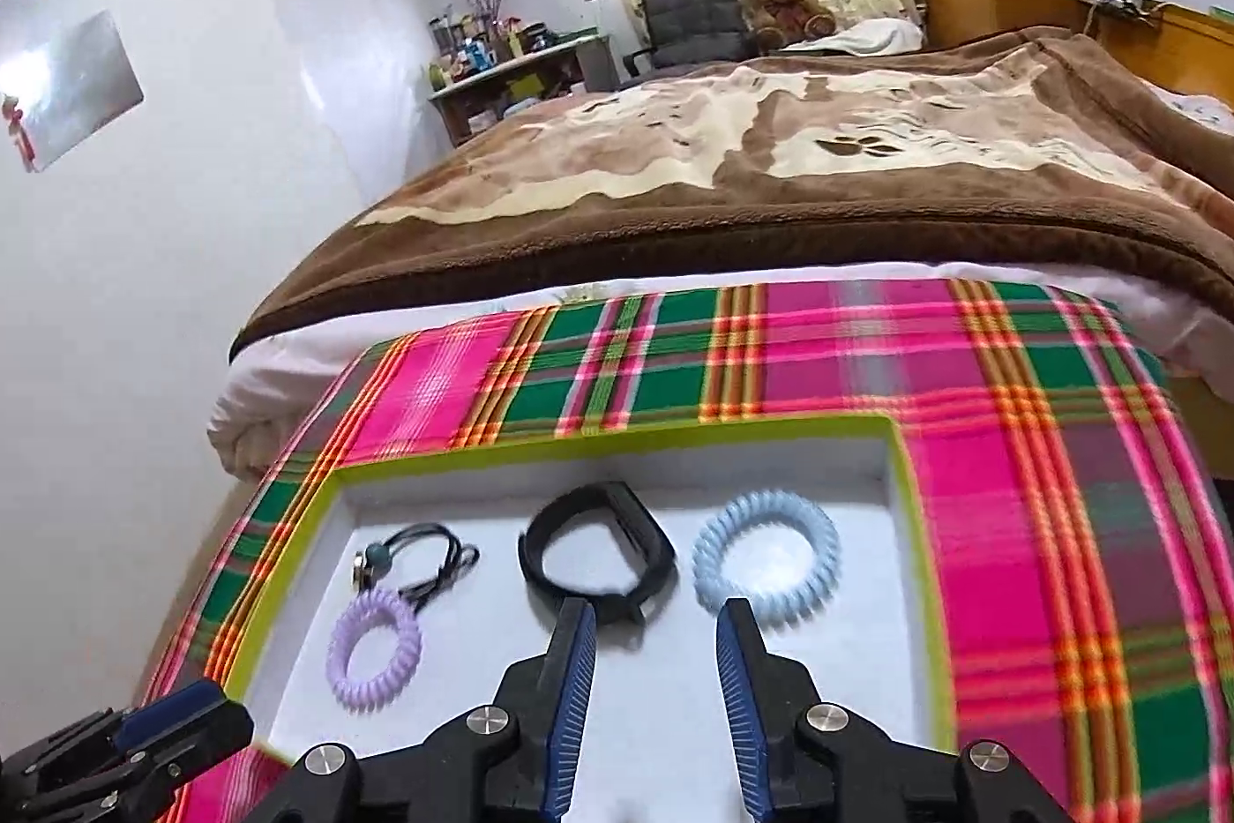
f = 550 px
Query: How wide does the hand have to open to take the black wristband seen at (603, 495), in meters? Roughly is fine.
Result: Somewhere near 0.05 m.
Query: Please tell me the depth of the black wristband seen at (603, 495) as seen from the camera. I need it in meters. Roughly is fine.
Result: 0.22 m from the camera.
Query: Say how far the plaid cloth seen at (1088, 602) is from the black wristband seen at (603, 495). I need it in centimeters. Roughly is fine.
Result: Close to 20 cm.
